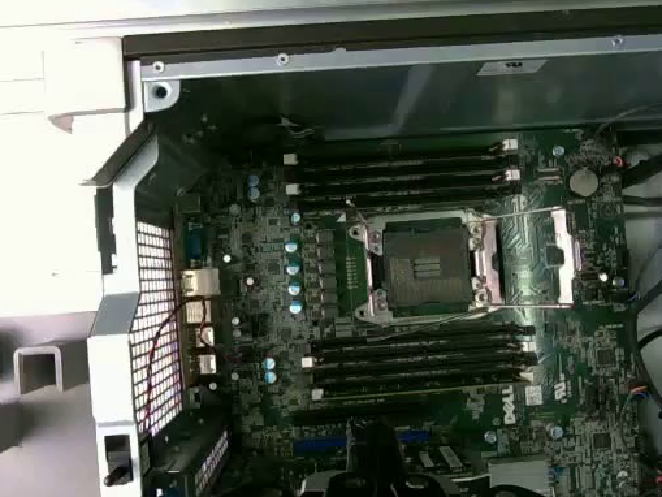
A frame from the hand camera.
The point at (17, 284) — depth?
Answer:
0.373 m.
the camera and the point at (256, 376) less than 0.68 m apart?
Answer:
Yes.
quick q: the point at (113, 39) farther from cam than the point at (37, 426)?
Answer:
No.
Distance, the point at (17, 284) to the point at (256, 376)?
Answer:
0.188 m.
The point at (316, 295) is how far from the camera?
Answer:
0.351 m.
